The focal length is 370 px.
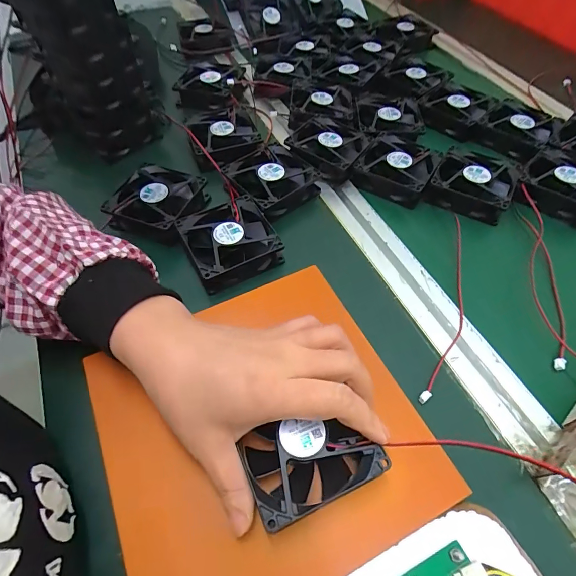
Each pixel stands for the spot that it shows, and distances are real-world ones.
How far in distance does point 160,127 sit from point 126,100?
4.6cm

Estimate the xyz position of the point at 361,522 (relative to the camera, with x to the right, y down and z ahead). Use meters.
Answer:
(0.045, 0.142, 0.224)

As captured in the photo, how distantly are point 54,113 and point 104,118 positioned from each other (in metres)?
0.075

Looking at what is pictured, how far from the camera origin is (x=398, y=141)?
440 millimetres

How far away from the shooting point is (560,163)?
406 millimetres

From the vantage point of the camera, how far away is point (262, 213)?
370 millimetres

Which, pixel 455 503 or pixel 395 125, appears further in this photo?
pixel 395 125

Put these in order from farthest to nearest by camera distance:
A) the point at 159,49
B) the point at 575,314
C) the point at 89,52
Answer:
the point at 159,49, the point at 89,52, the point at 575,314

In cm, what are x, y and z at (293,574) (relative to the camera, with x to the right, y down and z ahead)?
(0.3, 16.2, 21.0)

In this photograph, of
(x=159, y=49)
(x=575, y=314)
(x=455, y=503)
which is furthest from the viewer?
(x=159, y=49)

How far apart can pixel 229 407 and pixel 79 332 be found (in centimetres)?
12.5

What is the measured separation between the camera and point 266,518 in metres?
0.203

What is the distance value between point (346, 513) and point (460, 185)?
0.333 meters

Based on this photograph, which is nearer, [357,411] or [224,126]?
[357,411]

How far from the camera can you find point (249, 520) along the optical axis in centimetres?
20.9

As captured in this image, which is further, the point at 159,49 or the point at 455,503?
the point at 159,49

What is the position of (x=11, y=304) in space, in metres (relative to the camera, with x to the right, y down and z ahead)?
(-0.192, 0.011, 0.258)

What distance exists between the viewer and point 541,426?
0.895ft

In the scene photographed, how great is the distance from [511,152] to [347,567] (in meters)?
0.468

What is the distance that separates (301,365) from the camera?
0.716ft

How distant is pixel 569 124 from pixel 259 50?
1.453 ft

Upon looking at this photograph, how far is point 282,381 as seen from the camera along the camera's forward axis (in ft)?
0.692

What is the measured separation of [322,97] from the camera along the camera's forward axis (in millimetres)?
481
